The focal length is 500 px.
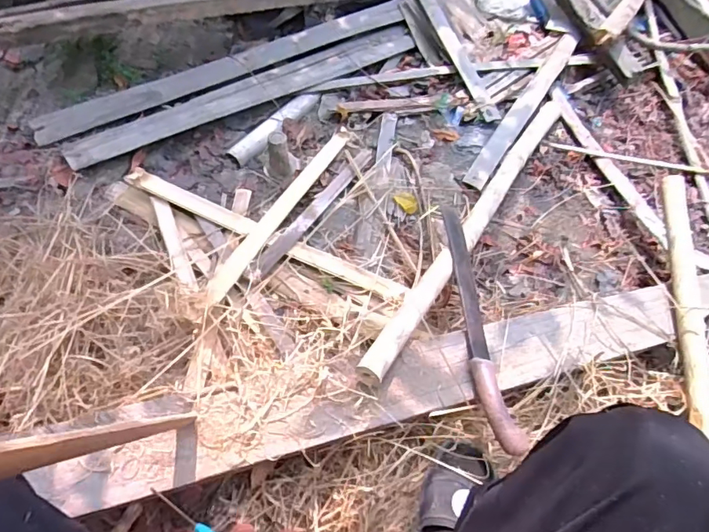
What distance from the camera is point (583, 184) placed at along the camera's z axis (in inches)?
43.96

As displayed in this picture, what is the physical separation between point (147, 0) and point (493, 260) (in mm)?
896

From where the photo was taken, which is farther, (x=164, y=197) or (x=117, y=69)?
(x=117, y=69)

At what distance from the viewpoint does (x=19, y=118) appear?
1065 millimetres

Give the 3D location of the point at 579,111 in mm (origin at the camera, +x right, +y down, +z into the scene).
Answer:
(558, -383, 1254)

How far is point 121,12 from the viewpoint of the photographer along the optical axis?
1.02m

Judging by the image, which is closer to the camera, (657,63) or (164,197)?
(164,197)

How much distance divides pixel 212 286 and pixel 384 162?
46.3cm

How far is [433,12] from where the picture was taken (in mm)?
1290

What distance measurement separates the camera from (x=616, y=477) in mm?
335

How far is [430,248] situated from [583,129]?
1.744ft

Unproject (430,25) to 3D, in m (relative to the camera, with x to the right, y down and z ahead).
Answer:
(0.195, -0.614, 1.291)

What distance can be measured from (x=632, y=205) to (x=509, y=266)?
30.9 centimetres

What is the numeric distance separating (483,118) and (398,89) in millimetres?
223

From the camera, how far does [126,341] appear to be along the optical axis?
812mm

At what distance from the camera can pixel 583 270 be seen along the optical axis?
978mm

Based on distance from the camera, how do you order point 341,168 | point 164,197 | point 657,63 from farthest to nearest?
1. point 657,63
2. point 341,168
3. point 164,197

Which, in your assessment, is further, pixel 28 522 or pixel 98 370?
pixel 98 370

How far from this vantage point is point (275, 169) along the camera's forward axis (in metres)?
1.06

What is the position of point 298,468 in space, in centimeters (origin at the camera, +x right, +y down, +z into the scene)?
(-7.9, 28.5, 71.2)

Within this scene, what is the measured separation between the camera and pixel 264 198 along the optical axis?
101.9 centimetres

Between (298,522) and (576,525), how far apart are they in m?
0.47

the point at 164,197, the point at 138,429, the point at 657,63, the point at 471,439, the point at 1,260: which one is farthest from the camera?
the point at 657,63
